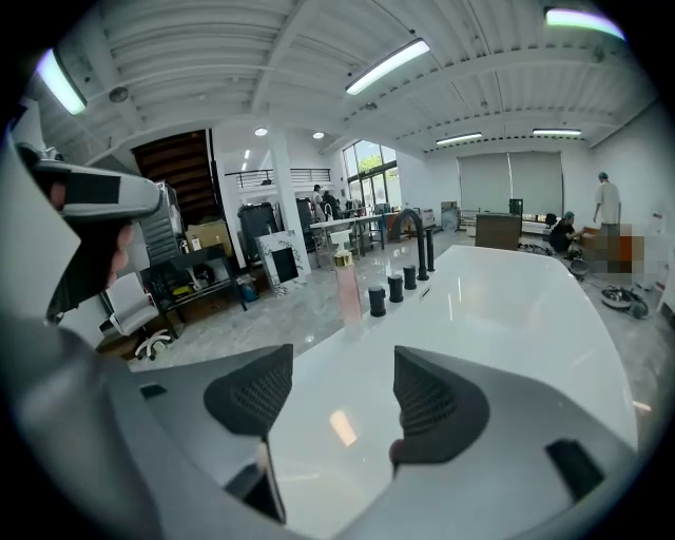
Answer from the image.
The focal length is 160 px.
Which is the more distant of pixel (x=377, y=240) and pixel (x=362, y=345)?
Answer: Pixel (x=377, y=240), it's more distant.
From the camera, how far is pixel (x=302, y=277)? A rough figure will do.
Answer: 8 ft or so.
In three-dimensional space, how far apart are pixel (x=377, y=240) and pixel (x=362, y=345)? A rough figure will do.
Answer: Close to 13 ft.
